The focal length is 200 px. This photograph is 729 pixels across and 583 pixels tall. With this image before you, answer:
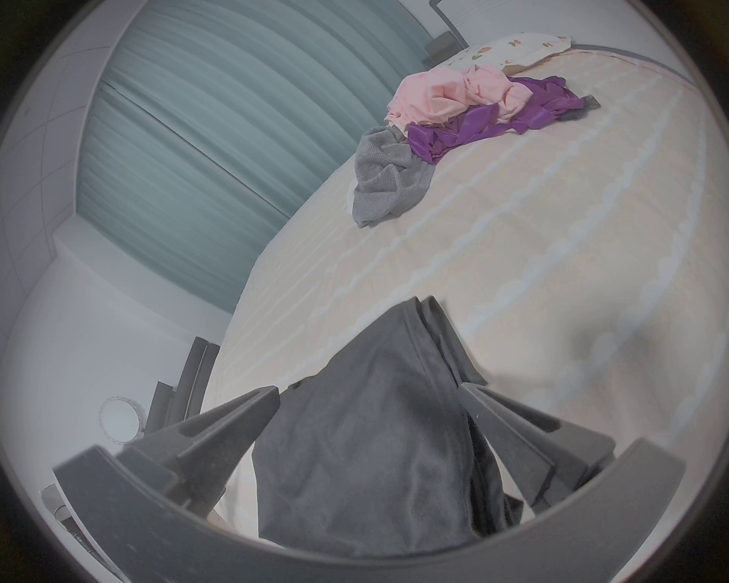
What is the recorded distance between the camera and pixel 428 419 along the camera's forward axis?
0.11 m

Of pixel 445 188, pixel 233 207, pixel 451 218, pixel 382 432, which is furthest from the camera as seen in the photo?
pixel 233 207

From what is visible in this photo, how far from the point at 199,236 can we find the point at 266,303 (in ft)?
5.34

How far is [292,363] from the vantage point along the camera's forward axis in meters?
0.30

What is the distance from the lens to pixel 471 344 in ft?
0.45

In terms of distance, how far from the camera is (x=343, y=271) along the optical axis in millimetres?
323

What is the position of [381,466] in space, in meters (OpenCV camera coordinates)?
(0.012, 0.124, 0.112)

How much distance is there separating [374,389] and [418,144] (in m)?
0.37

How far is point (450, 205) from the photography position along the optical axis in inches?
8.87

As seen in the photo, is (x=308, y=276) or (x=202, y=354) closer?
(x=308, y=276)

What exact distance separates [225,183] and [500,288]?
1.80 metres

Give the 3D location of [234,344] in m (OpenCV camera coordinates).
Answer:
(-0.490, 0.197, 0.648)

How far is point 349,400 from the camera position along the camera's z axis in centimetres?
16.4

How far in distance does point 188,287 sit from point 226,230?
1.04 meters

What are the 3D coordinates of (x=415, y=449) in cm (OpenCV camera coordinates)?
(3.4, 10.3, 10.6)

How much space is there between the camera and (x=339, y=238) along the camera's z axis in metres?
0.41

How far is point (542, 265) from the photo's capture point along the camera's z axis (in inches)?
4.71

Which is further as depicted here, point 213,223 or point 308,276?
point 213,223

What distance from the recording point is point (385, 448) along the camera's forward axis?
0.12 meters

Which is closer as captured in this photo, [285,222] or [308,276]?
[308,276]

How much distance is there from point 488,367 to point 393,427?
0.08 meters

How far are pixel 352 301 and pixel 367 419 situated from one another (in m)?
0.15

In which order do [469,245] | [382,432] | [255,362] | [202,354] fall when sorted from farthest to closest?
[202,354] > [255,362] > [469,245] > [382,432]
